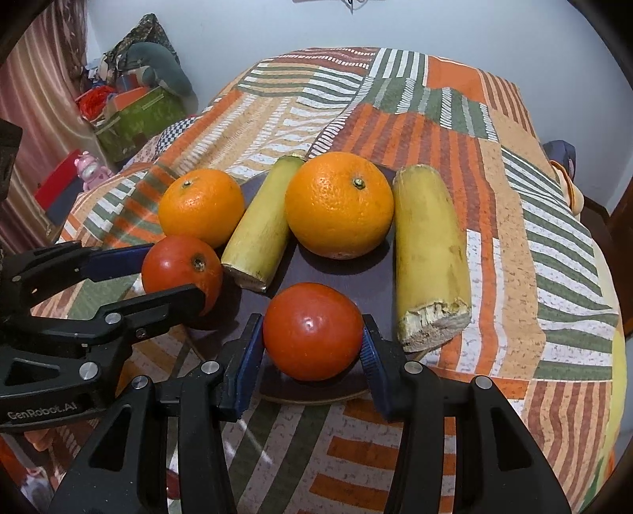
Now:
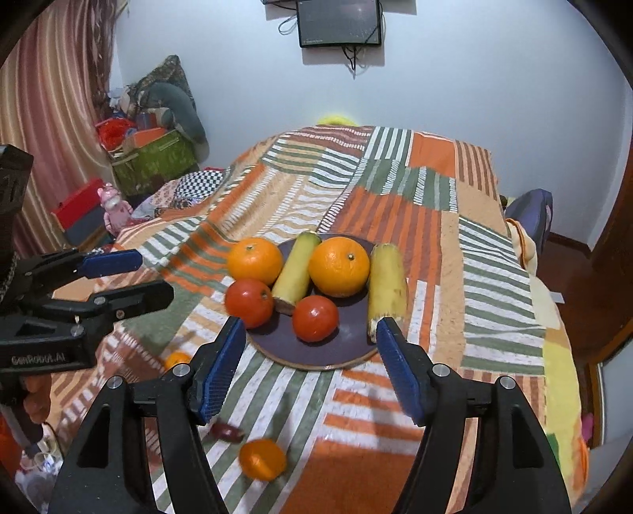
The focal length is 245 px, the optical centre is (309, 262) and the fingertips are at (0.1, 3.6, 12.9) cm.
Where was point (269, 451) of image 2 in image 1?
out of view
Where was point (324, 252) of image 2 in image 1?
[309, 175]
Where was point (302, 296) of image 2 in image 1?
[274, 261]
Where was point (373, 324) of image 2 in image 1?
[411, 322]
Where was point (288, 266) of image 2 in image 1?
[253, 209]
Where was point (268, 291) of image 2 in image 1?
[209, 255]
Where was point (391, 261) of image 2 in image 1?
[433, 192]
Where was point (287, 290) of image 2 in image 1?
[246, 250]
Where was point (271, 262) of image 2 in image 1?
[223, 204]
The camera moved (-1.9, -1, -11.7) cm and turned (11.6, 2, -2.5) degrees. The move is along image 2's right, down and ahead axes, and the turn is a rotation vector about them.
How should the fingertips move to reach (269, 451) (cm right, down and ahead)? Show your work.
Same point in image 1: out of view, so can't triangulate
Depth: about 14.0 cm
Right of the camera: about -3.0 cm
Down from the camera: about 14.1 cm
From the fingertips = (right, down, depth) - fingertips = (-3.0, 14.1, 14.0) - (0.1, 3.6, 12.9) = (-3.1, 10.5, 1.1) cm
Between the fingers? no
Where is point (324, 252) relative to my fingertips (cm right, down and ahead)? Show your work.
Same point in image 1: (309, 175)
Lens distortion: too large to triangulate
Depth: about 25.2 cm
Right of the camera = (x - centre x) * depth / focal length = (324 - 309) * 25.2 / 245 = 1.5 cm
Down from the camera = (y - centre y) * depth / focal length = (252 - 262) * 25.2 / 245 = -1.0 cm
From the fingertips = (right, down, depth) - fingertips = (1.5, -1.0, 25.2) - (0.1, 3.6, 12.9) = (1.4, -4.6, 12.3) cm
Between the fingers? no
